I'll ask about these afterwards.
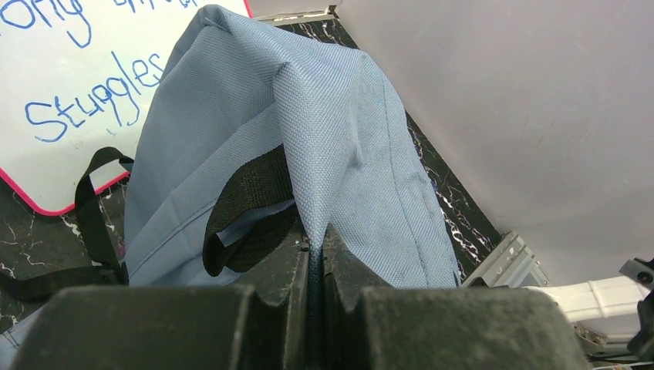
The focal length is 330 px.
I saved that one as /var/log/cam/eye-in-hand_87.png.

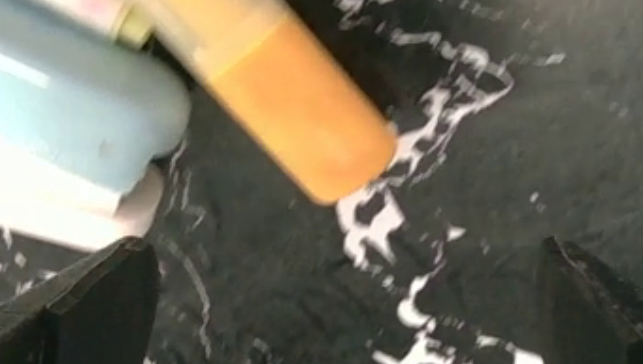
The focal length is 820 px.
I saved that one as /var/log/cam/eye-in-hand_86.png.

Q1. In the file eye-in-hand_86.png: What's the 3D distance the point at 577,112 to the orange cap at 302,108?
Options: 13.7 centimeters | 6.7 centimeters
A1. 6.7 centimeters

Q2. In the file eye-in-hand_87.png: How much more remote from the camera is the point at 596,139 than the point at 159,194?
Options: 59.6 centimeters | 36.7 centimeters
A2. 36.7 centimeters

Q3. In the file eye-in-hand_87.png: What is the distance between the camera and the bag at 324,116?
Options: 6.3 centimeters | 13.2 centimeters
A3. 13.2 centimeters

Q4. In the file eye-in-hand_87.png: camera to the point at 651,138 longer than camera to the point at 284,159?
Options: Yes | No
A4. Yes

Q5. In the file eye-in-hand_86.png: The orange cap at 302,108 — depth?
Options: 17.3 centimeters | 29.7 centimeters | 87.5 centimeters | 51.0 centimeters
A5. 17.3 centimeters

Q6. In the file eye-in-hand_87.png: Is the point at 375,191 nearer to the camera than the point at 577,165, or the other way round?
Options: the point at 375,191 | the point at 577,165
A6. the point at 375,191

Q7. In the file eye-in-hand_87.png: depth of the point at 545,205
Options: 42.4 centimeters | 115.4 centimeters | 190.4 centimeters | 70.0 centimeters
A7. 70.0 centimeters

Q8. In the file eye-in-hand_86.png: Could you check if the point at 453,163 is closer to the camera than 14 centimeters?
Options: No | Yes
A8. No

